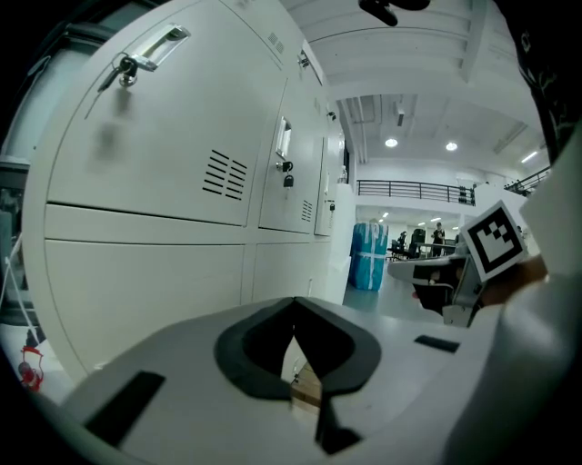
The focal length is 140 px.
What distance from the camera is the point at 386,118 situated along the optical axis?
11.156 feet

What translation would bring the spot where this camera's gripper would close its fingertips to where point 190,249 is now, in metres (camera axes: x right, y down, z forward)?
(-0.136, -0.029, 0.040)

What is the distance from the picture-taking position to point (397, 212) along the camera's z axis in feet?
17.545

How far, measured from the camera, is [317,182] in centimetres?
49.7

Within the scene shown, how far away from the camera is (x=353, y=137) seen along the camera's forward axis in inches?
184.23

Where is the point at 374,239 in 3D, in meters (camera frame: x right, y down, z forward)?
(1.069, 0.121, 1.625)

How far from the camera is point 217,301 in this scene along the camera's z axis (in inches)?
7.34

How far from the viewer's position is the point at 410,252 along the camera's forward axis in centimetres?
324.8

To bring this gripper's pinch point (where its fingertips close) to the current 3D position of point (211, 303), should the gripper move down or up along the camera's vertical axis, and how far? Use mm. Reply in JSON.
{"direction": "down", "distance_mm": 60}

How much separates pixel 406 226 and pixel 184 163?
7.176 metres

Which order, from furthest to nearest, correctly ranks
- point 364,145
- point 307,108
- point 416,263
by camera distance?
point 364,145, point 307,108, point 416,263

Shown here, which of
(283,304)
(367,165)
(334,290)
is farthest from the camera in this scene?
(367,165)

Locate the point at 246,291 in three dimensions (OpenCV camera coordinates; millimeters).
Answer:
(-85, 116, 240)

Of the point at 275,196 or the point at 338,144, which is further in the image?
the point at 338,144

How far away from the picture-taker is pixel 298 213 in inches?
15.27

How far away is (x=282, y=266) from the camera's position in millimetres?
342

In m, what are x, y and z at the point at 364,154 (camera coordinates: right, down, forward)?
(3.426, -3.579, 5.585)

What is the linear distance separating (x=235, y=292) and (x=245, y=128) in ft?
0.935

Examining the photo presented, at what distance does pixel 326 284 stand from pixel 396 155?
744.7 centimetres

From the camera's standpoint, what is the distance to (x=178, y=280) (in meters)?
0.136

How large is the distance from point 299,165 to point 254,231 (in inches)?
9.39

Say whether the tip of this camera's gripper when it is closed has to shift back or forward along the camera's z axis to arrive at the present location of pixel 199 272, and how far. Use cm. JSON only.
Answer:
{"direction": "forward", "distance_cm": 5.2}

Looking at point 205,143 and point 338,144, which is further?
point 338,144

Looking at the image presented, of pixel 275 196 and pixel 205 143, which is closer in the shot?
pixel 205 143

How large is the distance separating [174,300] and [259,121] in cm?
32.2

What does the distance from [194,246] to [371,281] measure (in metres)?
1.992

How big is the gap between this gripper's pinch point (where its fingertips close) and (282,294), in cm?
27.4
